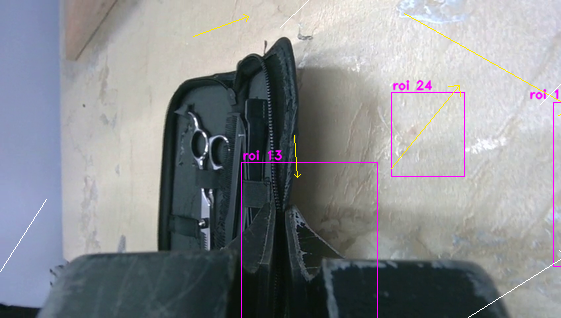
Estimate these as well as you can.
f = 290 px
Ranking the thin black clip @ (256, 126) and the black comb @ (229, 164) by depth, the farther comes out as the black comb.
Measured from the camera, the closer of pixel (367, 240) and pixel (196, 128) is pixel (367, 240).
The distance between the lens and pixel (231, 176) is 21.3 cm.
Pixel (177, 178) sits 27.5 cm from the camera.
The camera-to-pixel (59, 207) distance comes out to 66.1 cm.
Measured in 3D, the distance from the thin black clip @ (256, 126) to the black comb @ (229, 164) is 4.5 cm.
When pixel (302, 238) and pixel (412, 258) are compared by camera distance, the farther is pixel (412, 258).
